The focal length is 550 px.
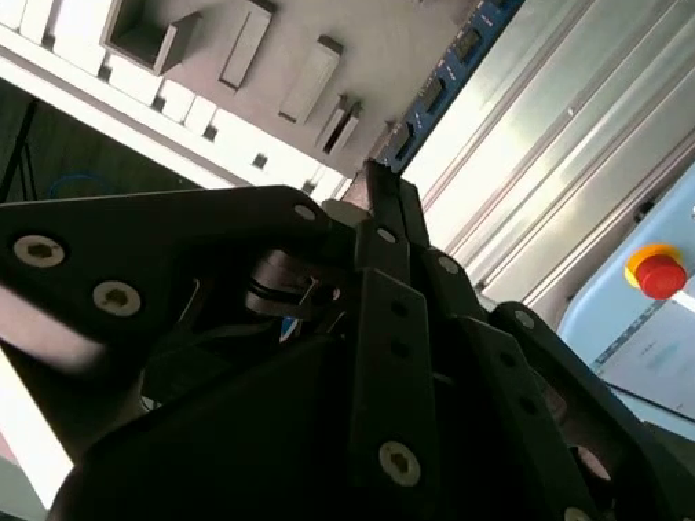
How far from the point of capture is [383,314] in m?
0.093

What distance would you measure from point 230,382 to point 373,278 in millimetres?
37

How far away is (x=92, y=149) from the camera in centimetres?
123.9

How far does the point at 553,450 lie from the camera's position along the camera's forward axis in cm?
8.2

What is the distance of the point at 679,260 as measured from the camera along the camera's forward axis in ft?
1.206

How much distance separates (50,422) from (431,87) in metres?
0.148

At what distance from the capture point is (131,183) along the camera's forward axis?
1283 millimetres

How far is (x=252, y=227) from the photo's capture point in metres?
0.103

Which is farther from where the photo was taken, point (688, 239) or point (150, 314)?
point (688, 239)

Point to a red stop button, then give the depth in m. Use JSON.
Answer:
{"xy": [661, 272], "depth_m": 0.351}

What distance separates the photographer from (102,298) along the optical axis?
2.87 inches

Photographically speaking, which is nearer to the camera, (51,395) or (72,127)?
(51,395)

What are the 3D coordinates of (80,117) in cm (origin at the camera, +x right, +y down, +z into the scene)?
(-18.8, -10.1, 37.7)

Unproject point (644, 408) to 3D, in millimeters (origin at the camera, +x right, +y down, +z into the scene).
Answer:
(242, 121, 447)

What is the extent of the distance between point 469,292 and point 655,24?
292 mm

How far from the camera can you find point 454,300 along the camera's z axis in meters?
0.119

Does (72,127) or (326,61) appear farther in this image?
(72,127)
